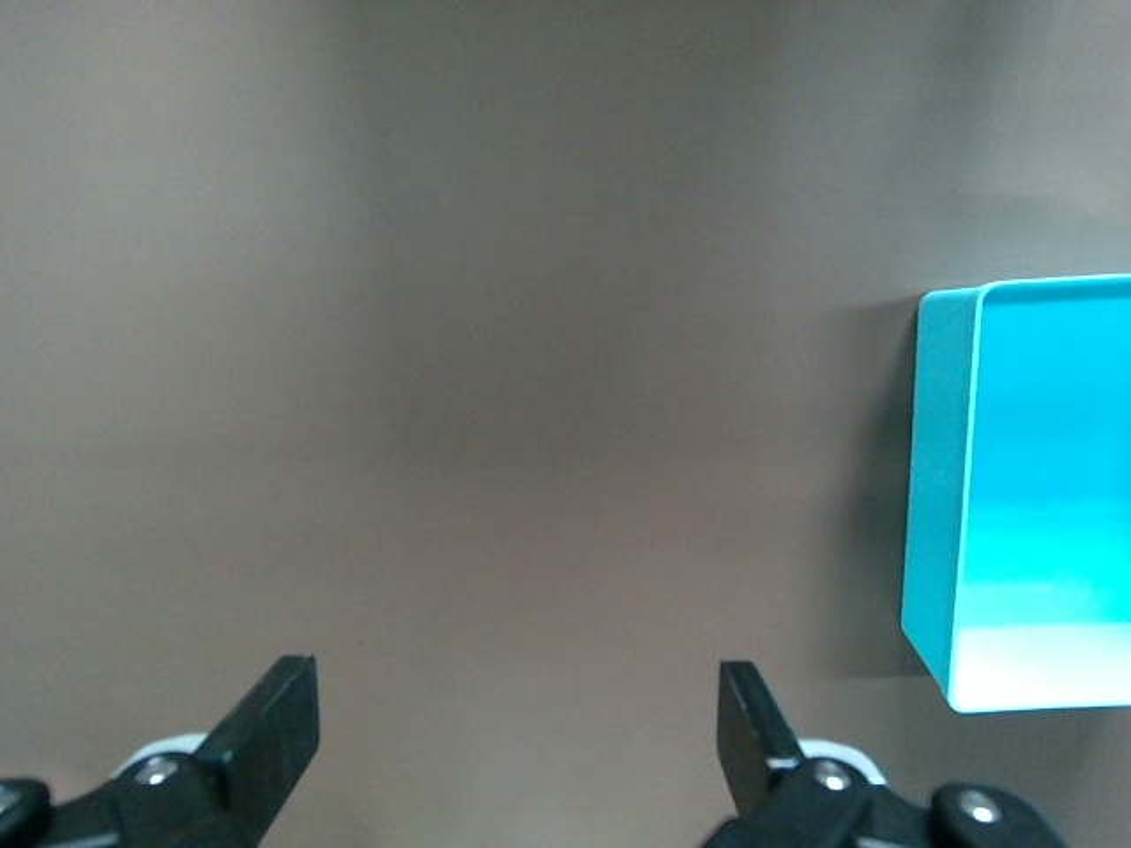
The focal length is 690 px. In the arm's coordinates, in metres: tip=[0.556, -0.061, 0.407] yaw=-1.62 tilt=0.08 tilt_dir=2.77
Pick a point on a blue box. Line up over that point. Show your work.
Blue box: at (933, 493)
Where the gripper would land: (562, 418)
Gap right in the picture ~ 0.260 m
Gap up in the picture ~ -0.050 m
Picture right, in the arm's axes = (cos(yaw), sin(yaw)) = (cos(-1.62), sin(-1.62)) = (-0.049, -0.999)
Picture up, in the arm's axes = (-sin(yaw), cos(yaw)) = (0.999, -0.049)
Move = gap right * picture right + gap up * picture up = 0.260 * (-0.049, -0.999) + (-0.050) * (0.999, -0.049) = (-0.063, -0.257) m
Target = tip + move = (0.556, -0.061) + (-0.063, -0.257) = (0.493, -0.318) m
Distance to move = sqrt((-0.063)**2 + (-0.257)**2) = 0.265 m
Lined up to begin with (within 0.02 m)? 0.265 >= 0.02, so no
